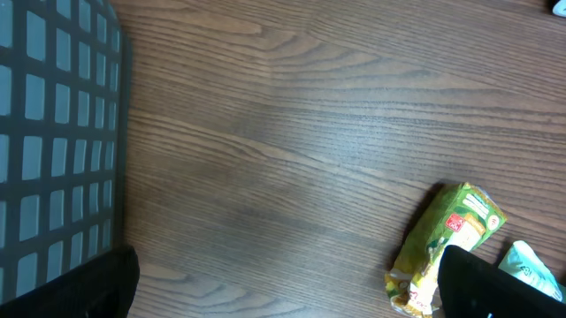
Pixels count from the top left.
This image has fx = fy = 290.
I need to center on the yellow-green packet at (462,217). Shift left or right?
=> The yellow-green packet at (462,217)? right.
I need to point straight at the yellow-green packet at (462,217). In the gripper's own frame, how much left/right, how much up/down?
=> It's 16.4 centimetres to the right and 9.0 centimetres down in the gripper's frame.
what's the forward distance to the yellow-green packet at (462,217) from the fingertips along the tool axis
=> That'd be 14.0 centimetres.
